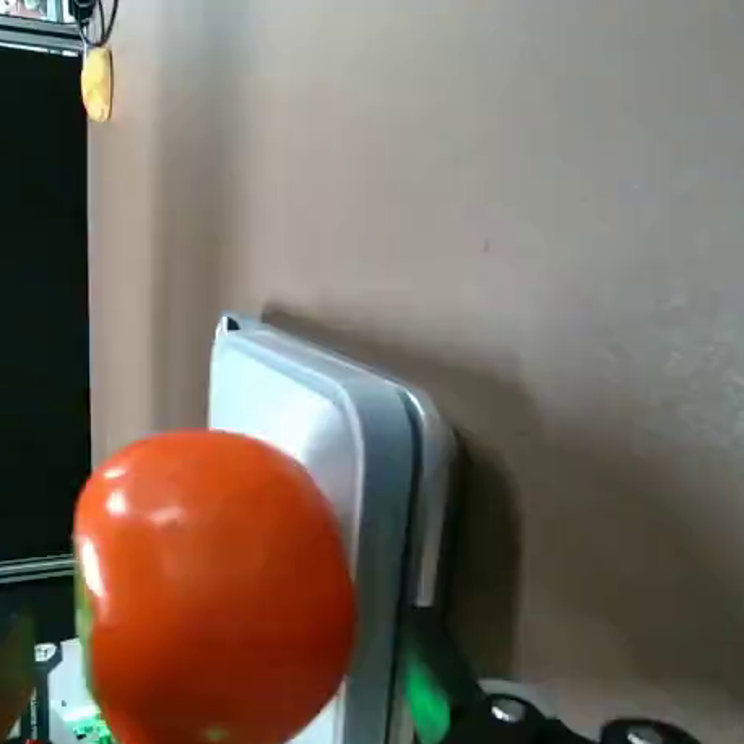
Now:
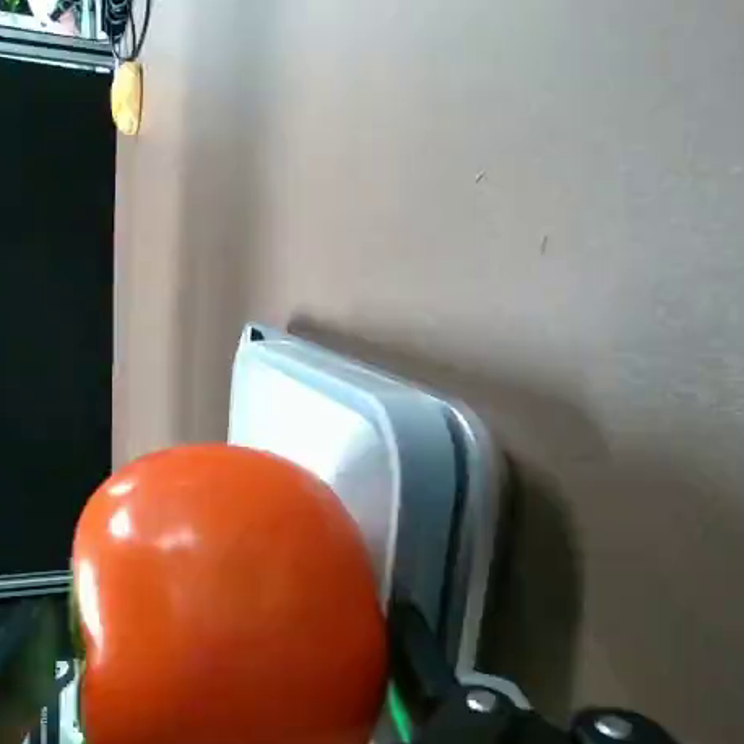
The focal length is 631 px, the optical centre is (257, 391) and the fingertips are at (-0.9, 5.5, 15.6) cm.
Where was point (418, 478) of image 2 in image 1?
[380, 456]
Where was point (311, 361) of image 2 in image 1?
[282, 349]
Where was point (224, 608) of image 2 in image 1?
[210, 575]
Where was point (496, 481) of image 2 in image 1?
[447, 456]
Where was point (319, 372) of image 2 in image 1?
[289, 360]
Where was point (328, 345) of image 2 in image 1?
[298, 334]
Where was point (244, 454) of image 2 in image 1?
[223, 437]
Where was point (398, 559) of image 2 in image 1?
[363, 530]
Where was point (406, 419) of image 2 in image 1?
[369, 403]
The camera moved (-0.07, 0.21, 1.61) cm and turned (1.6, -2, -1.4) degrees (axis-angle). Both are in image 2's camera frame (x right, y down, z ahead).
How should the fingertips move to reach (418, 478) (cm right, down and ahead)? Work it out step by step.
Match in image 1: (380, 456)
Lens distortion: small, but the parallax is too slight for a reliable depth
Depth ≈ 14.0 cm
Right of the camera = (x - centre x) · depth / focal length = (418 - 257) · 14.0 / 631 = 3.6 cm
Down from the camera = (y - centre y) · depth / focal length = (478 - 391) · 14.0 / 631 = 1.9 cm
Offset = (right, down, depth) - fingertips = (3.6, 1.9, 14.0) - (-0.9, 5.5, 15.6) = (4.5, -3.6, -1.6) cm
Between the fingers? no
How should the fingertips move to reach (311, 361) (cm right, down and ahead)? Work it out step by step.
Match in image 1: (282, 349)
Lens distortion: small
With the camera's turn undone = (282, 349) rotated by (-1.6, 2, 1.4) degrees = (305, 367)
Disparity in x = 305 - 311 = -6 px, too small to triangulate
Depth ≈ 20.5 cm
Right of the camera = (x - centre x) · depth / focal length = (311 - 257) · 20.5 / 631 = 1.8 cm
Down from the camera = (y - centre y) · depth / focal length = (361 - 391) · 20.5 / 631 = -1.0 cm
Offset = (right, down, depth) - fingertips = (1.8, -1.0, 20.5) - (-0.9, 5.5, 15.6) = (2.7, -6.5, 4.9) cm
Between the fingers? no
